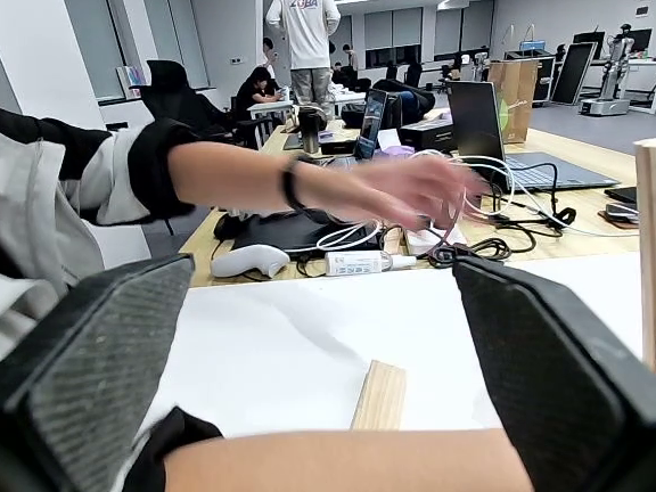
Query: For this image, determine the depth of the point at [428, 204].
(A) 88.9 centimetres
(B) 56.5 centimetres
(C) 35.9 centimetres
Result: (C)
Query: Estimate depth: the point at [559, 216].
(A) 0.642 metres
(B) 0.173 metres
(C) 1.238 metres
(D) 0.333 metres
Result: (A)
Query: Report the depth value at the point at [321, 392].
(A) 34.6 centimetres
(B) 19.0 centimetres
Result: (A)
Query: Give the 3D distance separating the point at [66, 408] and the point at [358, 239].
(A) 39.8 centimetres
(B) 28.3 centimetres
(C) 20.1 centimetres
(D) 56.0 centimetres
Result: (D)
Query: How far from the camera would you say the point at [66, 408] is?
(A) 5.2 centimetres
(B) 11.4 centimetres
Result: (A)
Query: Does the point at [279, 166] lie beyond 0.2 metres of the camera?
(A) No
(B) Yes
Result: (B)
